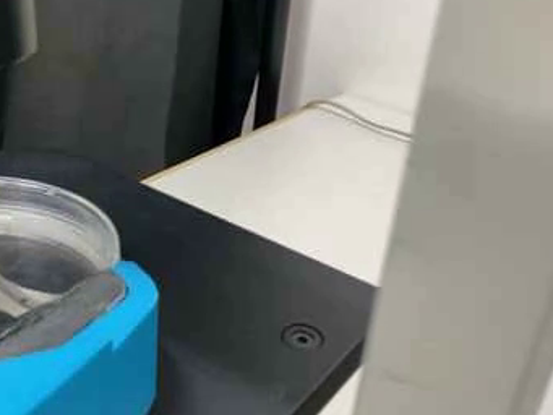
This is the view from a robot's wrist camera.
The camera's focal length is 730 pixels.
* **excess range of point (x=33, y=122) relative to the light upright post near (x=472, y=211):** 705 millimetres
* **point (x=164, y=135) distance from lens:** 965 millimetres
* **nearest to cam (point (x=441, y=347)|point (x=359, y=198)):** point (x=441, y=347)
* **more distant of point (x=388, y=368) / point (x=406, y=81):** point (x=406, y=81)
